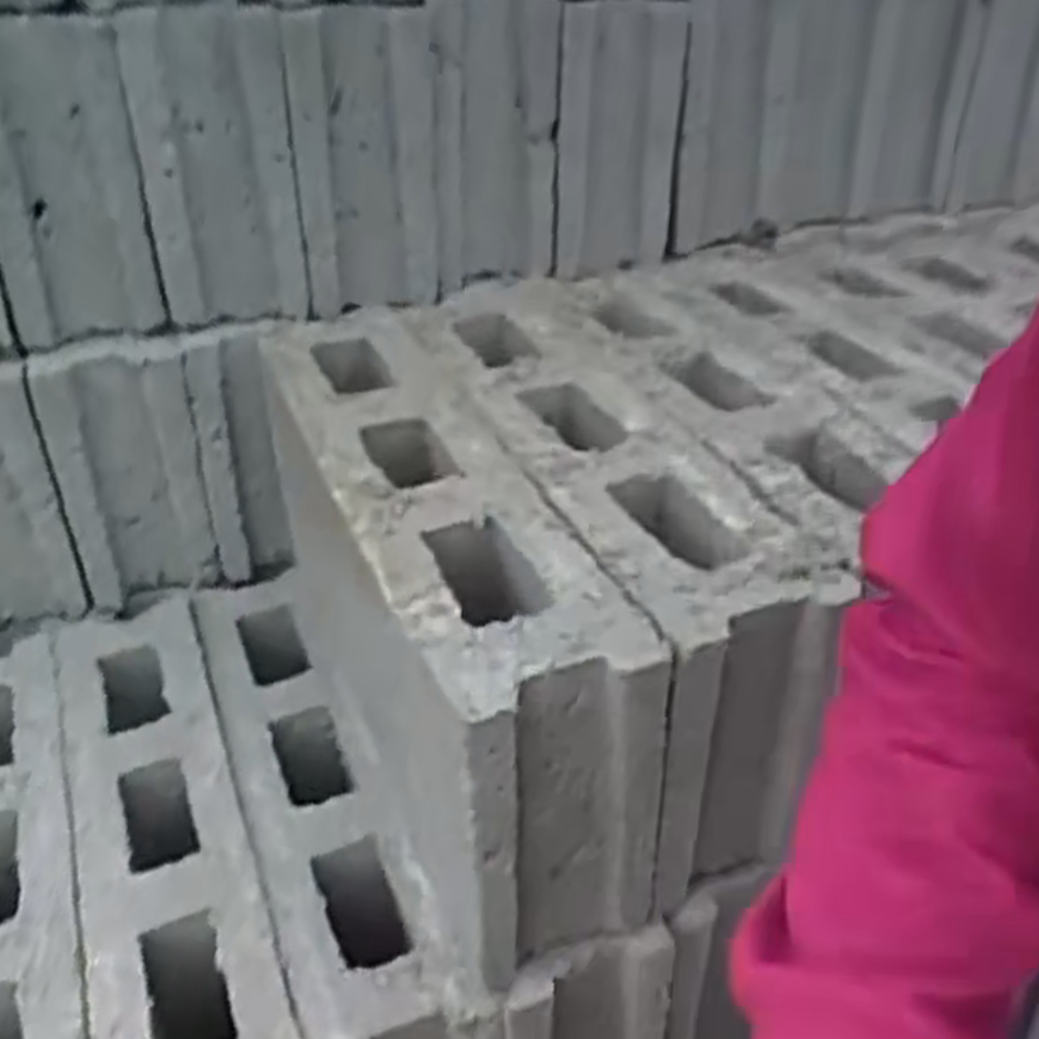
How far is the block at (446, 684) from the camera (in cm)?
61.4
